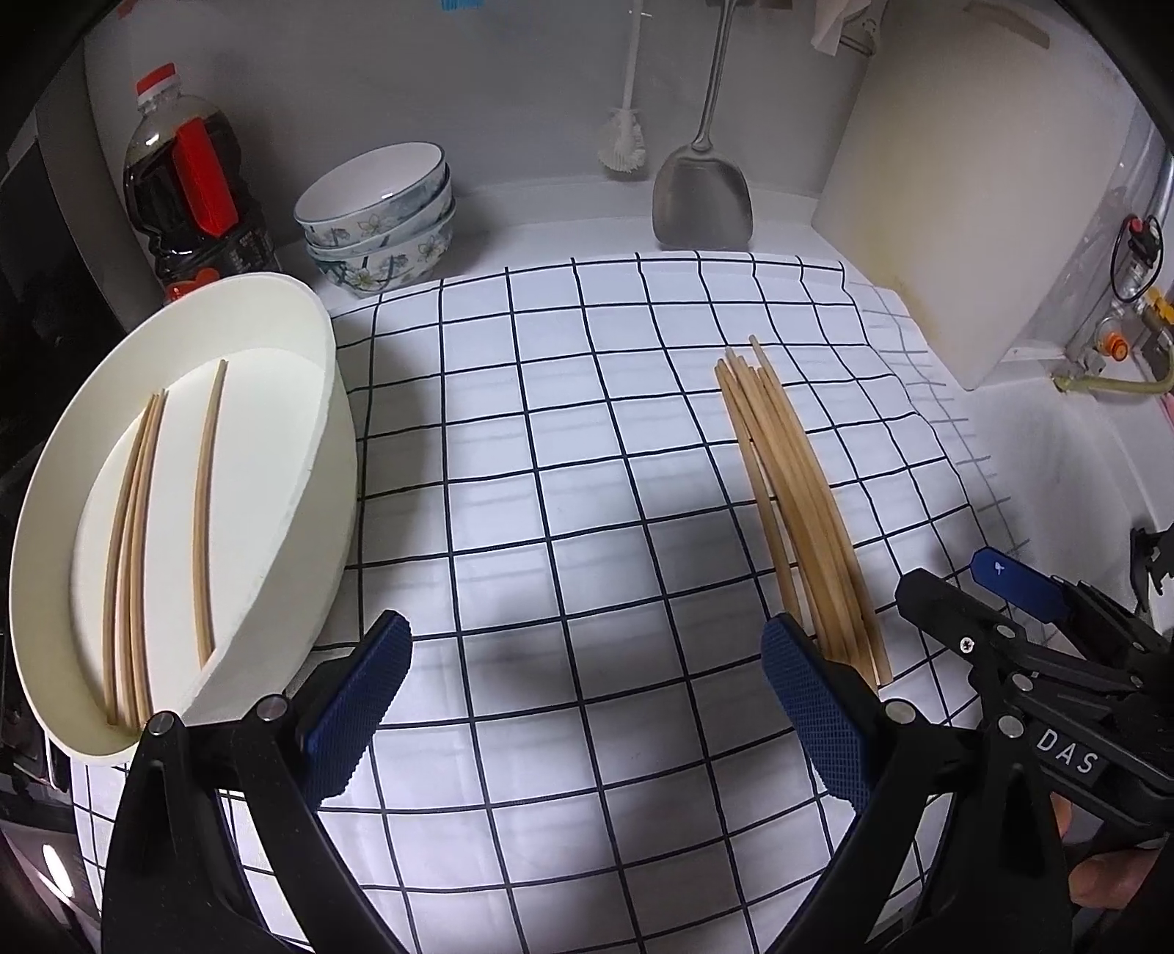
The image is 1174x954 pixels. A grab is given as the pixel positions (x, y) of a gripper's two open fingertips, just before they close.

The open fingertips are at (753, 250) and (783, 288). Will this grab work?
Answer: Yes

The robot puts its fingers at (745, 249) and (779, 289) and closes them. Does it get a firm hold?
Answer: Yes

